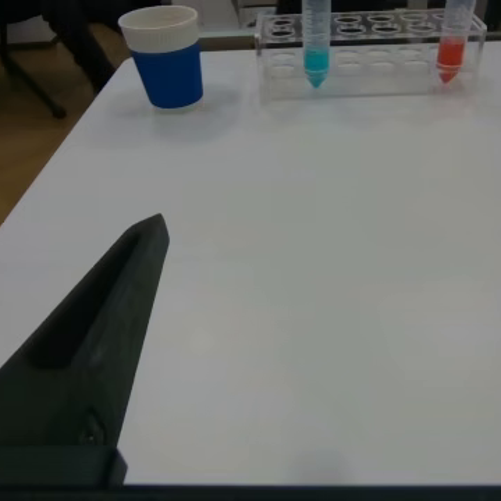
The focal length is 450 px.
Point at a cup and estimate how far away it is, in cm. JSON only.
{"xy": [159, 28], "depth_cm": 42.0}
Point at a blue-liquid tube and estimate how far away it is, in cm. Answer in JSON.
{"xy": [320, 35], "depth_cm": 46.2}
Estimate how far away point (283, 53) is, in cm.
53.9
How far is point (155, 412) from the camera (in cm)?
24.5
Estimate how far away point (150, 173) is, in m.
0.411
